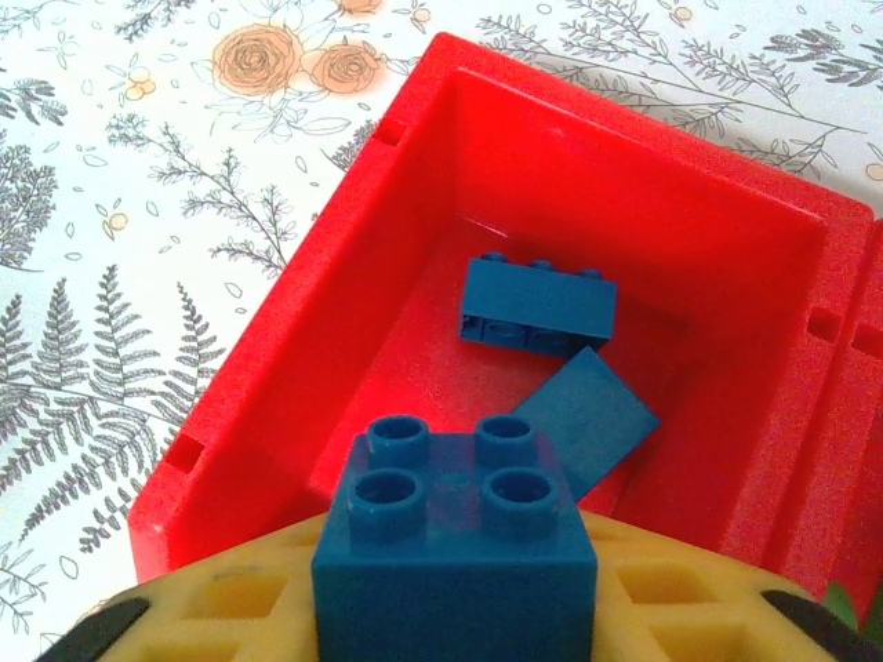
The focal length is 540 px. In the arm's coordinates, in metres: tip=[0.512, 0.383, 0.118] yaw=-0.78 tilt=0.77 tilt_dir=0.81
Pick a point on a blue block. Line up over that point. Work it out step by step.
Blue block: pixel (455, 557)
Spot straight below the gripper: (452, 535)
Error right in the picture ≈ 0.001 m
Error up in the picture ≈ -0.001 m
Picture right, in the arm's axes = (cos(yaw), sin(yaw)) = (cos(-0.78), sin(-0.78)) = (0.711, -0.703)
Picture up, in the arm's axes = (-sin(yaw), cos(yaw)) = (0.703, 0.711)
Move = error right · picture right + error up · picture up = 0.001 · (0.711, -0.703) + (-0.001) · (0.703, 0.711) = (0.000, -0.001) m
Goal = tip + move = (0.512, 0.383) + (0.000, -0.001) = (0.512, 0.382) m
Length of the move = √(0.000² + (-0.001)²) = 0.001 m
Lined up before the move (within 0.02 m)? 0.001 < 0.02, so yes
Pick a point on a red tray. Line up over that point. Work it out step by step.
Red tray: pixel (742, 265)
Spot straight below the gripper: (452, 535)
Error right in the picture ≈ 0.084 m
Error up in the picture ≈ 0.069 m
Picture right, in the arm's axes = (cos(yaw), sin(yaw)) = (cos(-0.78), sin(-0.78)) = (0.711, -0.703)
Picture up, in the arm's axes = (-sin(yaw), cos(yaw)) = (0.703, 0.711)
Move = error right · picture right + error up · picture up = 0.084 · (0.711, -0.703) + 0.069 · (0.703, 0.711) = (0.108, -0.010) m
Goal = tip + move = (0.512, 0.383) + (0.108, -0.010) = (0.620, 0.373) m
Length of the move = √(0.108² + (-0.010)²) = 0.108 m
Lined up before the move (within 0.02 m)? 0.108 ≥ 0.02, so no
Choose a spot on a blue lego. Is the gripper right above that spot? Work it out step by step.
Blue lego: pixel (538, 309)
Spot straight below the gripper: (452, 535)
Error right in the picture ≈ 0.028 m
Error up in the picture ≈ 0.064 m
Picture right, in the arm's axes = (cos(yaw), sin(yaw)) = (cos(-0.78), sin(-0.78)) = (0.711, -0.703)
Picture up, in the arm's axes = (-sin(yaw), cos(yaw)) = (0.703, 0.711)
Move = error right · picture right + error up · picture up = 0.028 · (0.711, -0.703) + 0.064 · (0.703, 0.711) = (0.065, 0.026) m
Goal = tip + move = (0.512, 0.383) + (0.065, 0.026) = (0.577, 0.409) m
Length of the move = √(0.065² + 0.026²) = 0.070 m
Lined up (within 0.02 m)? 0.070 ≥ 0.02, so no
